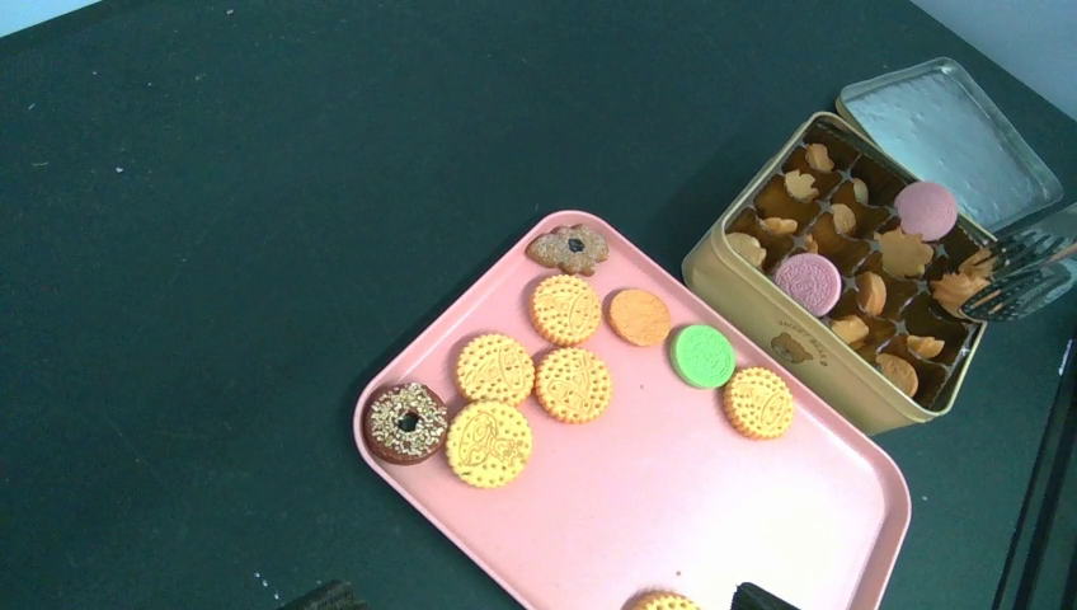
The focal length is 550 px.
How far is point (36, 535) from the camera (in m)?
0.255
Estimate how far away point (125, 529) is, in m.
0.263
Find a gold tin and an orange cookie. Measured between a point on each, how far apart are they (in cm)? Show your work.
Gold tin: pixel (730, 285), depth ~ 36.5 cm
Orange cookie: pixel (567, 308), depth ~ 35.1 cm
Offset in the image plane ~ 11.0 cm
Depth offset = 36.5 - 35.1 = 1.4 cm
Distance = sqrt(offset in the image plane**2 + depth offset**2) = sqrt(11.0**2 + 1.4**2) = 11.1 cm
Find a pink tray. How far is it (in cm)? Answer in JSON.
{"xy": [652, 502], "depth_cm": 32.4}
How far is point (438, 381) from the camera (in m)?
0.323
